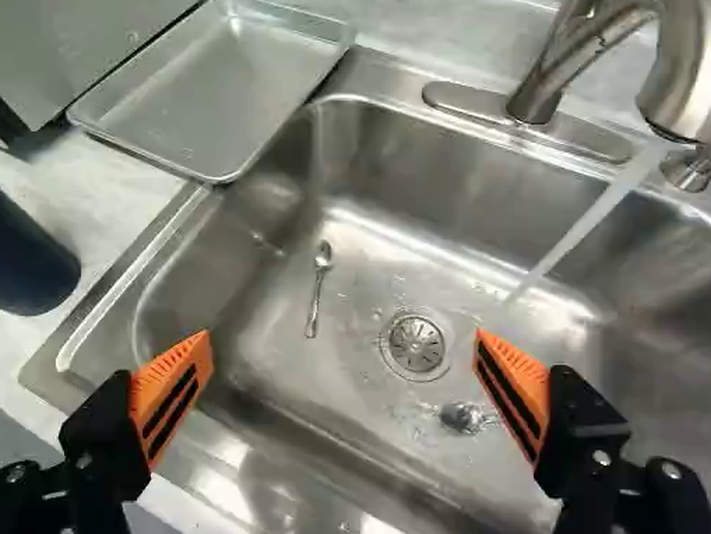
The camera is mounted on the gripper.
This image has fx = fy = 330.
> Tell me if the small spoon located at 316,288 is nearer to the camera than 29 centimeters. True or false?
False
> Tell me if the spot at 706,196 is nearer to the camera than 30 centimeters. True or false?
False
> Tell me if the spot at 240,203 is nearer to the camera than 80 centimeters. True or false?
True
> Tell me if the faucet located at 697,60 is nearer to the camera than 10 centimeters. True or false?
False
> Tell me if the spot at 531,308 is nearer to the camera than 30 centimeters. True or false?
False
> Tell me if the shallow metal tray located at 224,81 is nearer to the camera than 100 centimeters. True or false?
True
